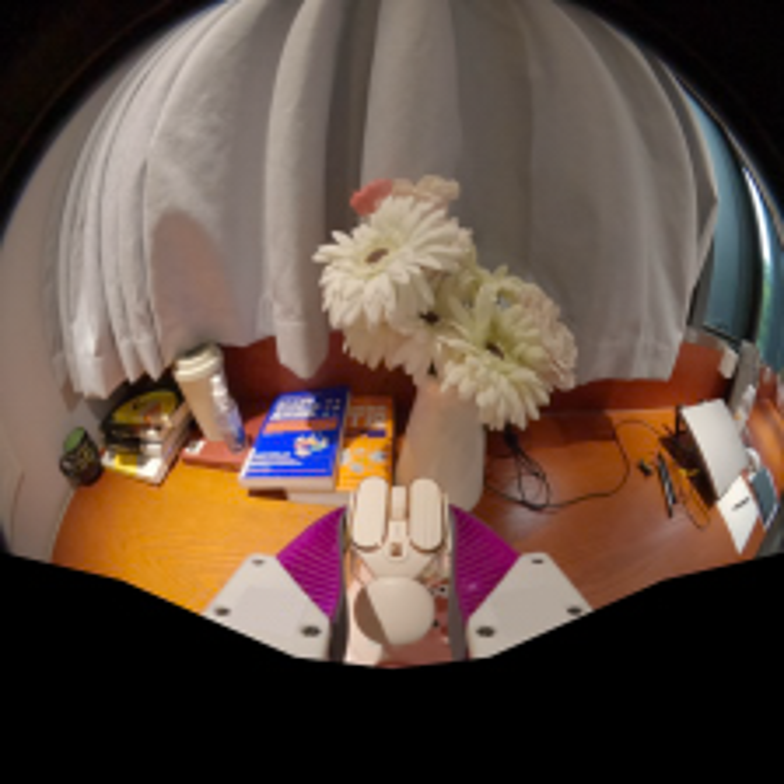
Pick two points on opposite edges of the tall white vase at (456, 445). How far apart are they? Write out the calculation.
Actual span ~ 9.3 cm
Edge pixels: (409, 432), (483, 453)
Apparent span = sqrt((483 - 409)**2 + (453 - 432)**2) = 77 px
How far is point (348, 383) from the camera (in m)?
0.547
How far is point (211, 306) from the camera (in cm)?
38.1
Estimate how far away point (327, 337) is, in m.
0.369
